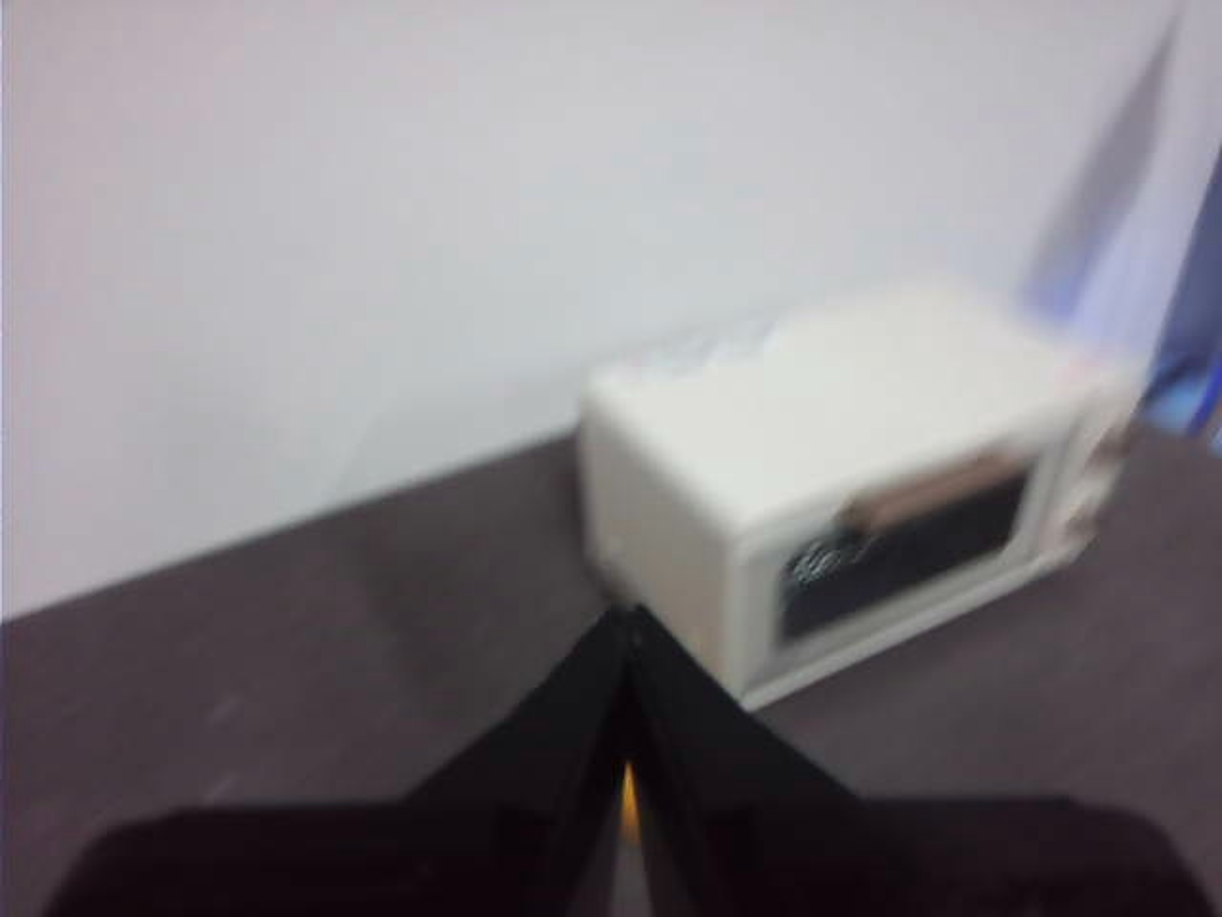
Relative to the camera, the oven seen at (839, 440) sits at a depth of 0.573m.
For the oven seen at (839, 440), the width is 0.278m.
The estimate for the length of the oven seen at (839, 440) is 0.415m.
